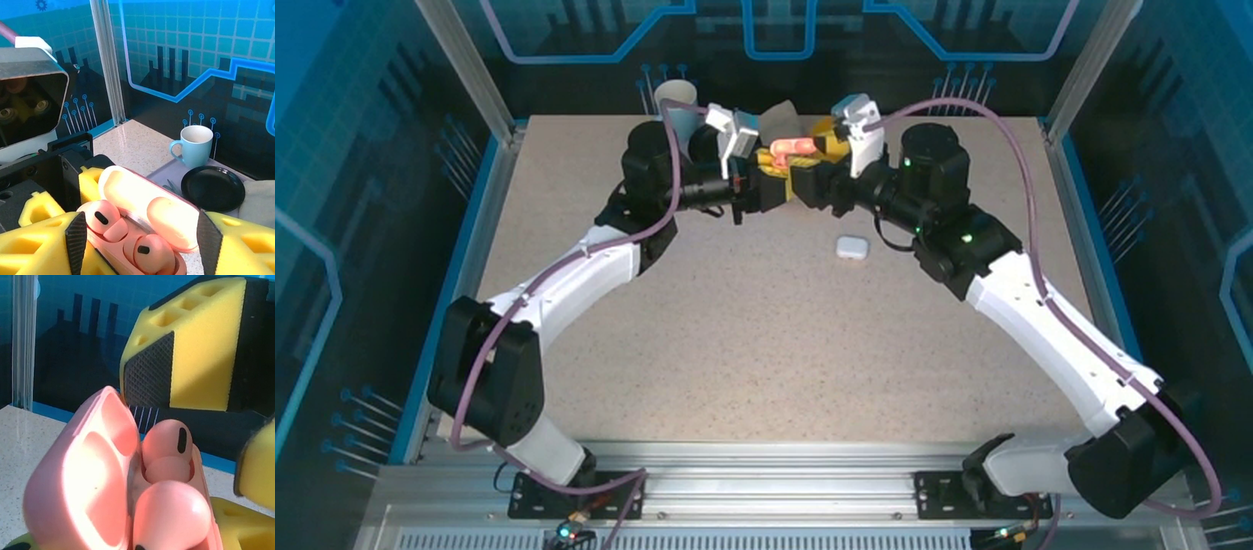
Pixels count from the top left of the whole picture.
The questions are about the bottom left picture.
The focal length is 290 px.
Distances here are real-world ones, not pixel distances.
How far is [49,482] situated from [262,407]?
0.123 meters

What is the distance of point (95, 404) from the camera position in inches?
3.02

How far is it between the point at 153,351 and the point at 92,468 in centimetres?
4.8

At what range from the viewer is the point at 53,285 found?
675 millimetres

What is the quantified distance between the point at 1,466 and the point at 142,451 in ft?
1.837

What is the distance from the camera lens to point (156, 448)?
0.271 ft

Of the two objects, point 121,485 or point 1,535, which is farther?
point 1,535

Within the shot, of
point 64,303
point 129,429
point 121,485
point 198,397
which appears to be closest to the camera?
point 121,485

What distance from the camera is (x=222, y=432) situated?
0.717 metres

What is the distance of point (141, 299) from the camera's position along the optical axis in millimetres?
637

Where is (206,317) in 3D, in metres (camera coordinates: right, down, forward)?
(0.025, -0.034, 0.103)

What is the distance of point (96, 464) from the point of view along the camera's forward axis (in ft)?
0.210

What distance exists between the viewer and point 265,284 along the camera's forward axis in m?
0.114

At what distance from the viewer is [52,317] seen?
0.710 meters

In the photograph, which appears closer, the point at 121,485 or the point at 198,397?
the point at 121,485

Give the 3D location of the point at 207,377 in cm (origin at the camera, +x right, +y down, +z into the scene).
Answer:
(2.8, -1.4, 11.7)

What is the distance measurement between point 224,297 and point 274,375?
1.97 inches

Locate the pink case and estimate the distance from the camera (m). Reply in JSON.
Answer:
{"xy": [75, 497], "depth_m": 0.049}
